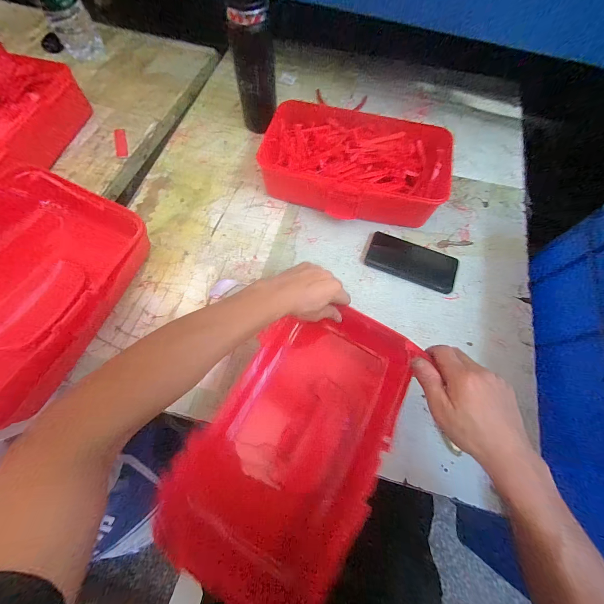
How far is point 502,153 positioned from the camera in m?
0.65

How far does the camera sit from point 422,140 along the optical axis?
0.55m

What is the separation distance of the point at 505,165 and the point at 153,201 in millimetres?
808

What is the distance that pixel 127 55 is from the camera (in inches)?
28.51

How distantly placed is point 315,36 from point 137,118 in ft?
1.73

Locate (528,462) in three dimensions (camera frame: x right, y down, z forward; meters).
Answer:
(0.206, 0.146, 0.242)

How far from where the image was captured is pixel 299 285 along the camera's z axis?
337mm

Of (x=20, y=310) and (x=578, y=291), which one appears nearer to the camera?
(x=578, y=291)

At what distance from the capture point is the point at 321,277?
1.179ft

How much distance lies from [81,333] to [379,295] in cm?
47.5

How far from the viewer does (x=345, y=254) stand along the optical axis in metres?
0.52

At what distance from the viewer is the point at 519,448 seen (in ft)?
0.81

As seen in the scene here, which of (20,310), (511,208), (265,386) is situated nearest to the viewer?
(265,386)

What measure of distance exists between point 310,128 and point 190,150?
279 millimetres

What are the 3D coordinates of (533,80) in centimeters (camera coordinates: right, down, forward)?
(58.0, -55.5, 66.7)

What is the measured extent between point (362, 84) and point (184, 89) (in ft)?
1.53

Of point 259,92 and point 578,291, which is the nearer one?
point 578,291

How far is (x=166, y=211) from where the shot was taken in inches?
21.61

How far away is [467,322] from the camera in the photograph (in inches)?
18.43

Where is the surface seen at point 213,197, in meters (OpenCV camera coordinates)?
(-0.188, -0.222, 0.566)

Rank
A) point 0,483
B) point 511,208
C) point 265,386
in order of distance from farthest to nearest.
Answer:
1. point 511,208
2. point 265,386
3. point 0,483

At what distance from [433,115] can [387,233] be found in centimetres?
39.2

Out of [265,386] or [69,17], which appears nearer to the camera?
[265,386]
